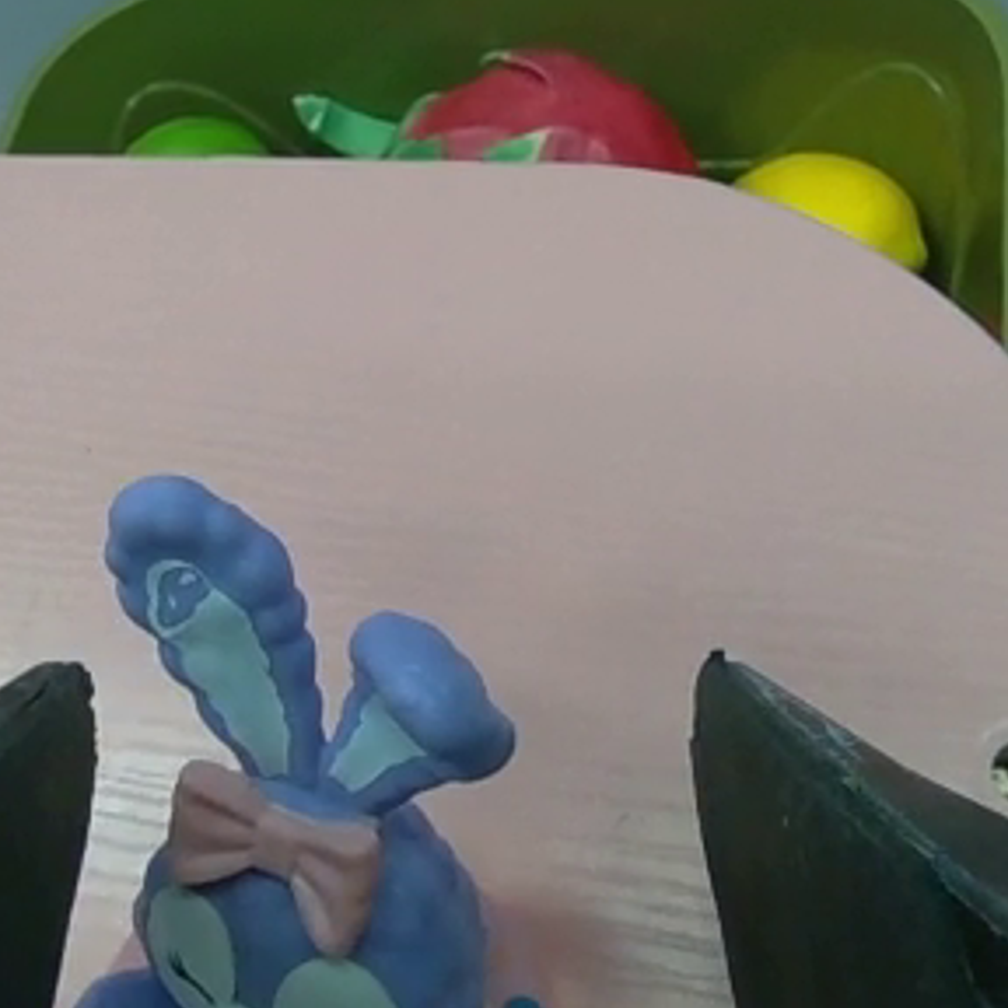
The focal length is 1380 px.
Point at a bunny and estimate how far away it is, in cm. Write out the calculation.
Location: (313, 932)
Opposite edges: (136, 905), (483, 922)
Span in pixels = sqrt((483 - 136)^2 + (922 - 905)^2) = 347 px
Real span: about 3.5 cm
Depth = focal length * real span / span in pixels = 1380 * 3.5 / 347 = 13.9 cm
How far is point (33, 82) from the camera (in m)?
0.556
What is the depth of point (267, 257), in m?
0.226
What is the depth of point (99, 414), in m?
0.221
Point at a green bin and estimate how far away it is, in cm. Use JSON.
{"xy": [873, 57], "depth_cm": 51.3}
